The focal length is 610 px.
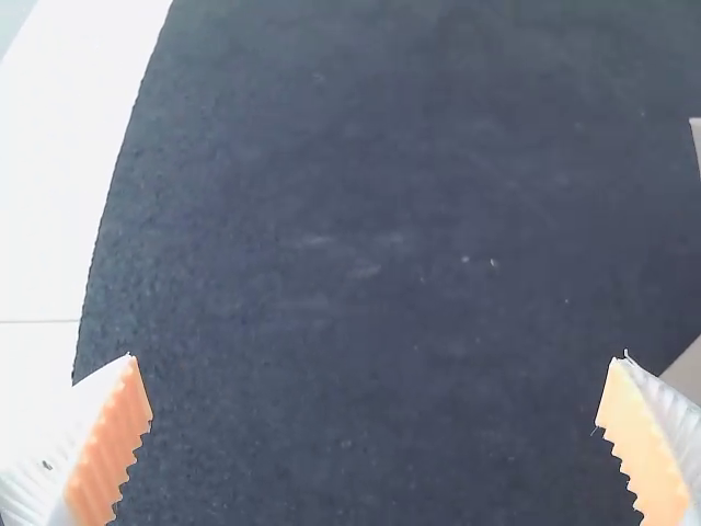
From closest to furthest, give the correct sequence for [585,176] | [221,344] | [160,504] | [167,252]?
[160,504]
[221,344]
[167,252]
[585,176]

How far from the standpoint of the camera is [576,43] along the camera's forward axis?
22.47 inches

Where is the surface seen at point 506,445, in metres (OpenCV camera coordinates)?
(0.081, 0.108, 0.362)

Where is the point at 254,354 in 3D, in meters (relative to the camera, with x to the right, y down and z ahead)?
(-0.082, 0.053, 0.392)

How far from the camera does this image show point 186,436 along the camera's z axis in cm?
36.1

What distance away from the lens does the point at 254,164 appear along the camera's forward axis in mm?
475

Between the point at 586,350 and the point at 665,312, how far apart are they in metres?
0.077

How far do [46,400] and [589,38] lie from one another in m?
0.622

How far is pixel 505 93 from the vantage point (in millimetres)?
522

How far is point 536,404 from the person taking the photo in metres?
0.376

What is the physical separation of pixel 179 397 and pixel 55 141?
31.1 centimetres

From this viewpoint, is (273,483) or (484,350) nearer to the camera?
(273,483)

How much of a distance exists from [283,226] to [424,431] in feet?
0.601

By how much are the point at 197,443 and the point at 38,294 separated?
19.2 centimetres

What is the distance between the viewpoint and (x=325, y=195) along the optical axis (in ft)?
1.507

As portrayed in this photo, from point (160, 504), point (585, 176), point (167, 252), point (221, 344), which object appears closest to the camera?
point (160, 504)

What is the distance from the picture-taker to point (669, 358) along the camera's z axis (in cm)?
39.0

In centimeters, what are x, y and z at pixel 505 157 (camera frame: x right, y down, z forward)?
(10.5, -9.6, 48.1)

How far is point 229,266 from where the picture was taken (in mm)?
426

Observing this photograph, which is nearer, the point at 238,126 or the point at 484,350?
the point at 484,350

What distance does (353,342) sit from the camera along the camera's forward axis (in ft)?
1.305

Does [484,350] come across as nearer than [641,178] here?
Yes
